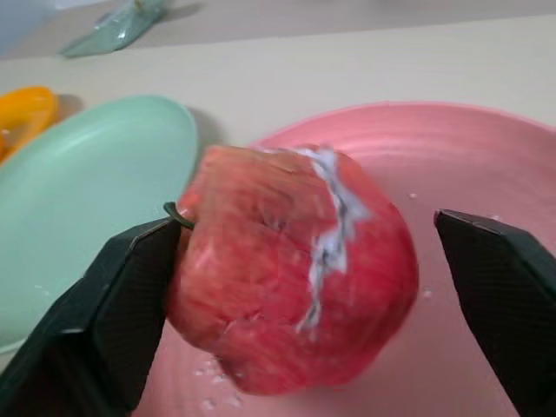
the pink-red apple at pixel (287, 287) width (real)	61mm
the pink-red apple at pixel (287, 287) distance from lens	82mm
